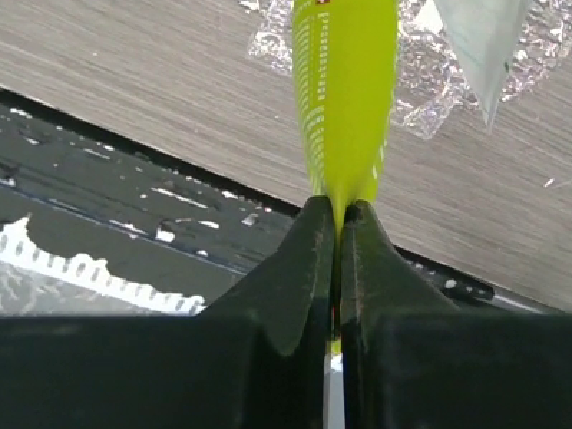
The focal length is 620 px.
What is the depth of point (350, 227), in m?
0.12
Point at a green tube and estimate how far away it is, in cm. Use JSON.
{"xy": [344, 5], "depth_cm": 15.7}
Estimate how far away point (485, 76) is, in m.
0.22
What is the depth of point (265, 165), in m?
0.41
